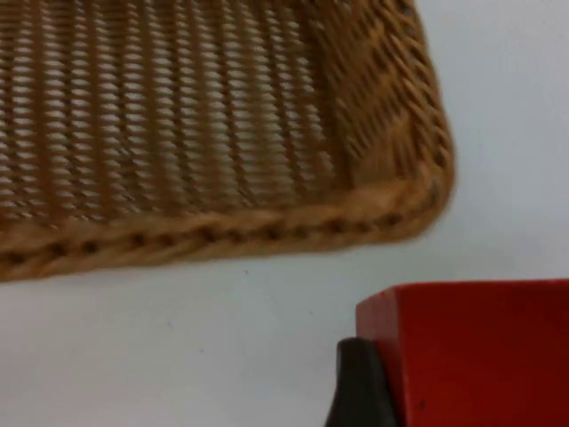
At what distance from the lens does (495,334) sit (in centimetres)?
9.0

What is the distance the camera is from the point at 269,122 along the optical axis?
439mm

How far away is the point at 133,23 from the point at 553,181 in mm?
383

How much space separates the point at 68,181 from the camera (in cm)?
39.8

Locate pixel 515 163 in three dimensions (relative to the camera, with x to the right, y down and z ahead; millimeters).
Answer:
(202, -58, 477)

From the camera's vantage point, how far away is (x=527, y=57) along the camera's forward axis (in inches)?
20.47

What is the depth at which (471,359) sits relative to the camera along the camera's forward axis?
89mm

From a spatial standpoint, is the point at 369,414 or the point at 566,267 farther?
the point at 566,267

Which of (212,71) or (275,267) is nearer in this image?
(275,267)

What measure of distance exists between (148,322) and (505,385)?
1.073 ft

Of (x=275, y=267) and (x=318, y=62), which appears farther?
(x=318, y=62)

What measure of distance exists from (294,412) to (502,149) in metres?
0.29

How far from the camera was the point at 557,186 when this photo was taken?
476 mm

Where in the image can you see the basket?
(268, 233)

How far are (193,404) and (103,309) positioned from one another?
0.09 metres

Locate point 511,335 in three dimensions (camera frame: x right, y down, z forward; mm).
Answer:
(38, 18, 90)

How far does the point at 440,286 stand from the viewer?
94mm

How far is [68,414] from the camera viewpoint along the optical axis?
358 mm
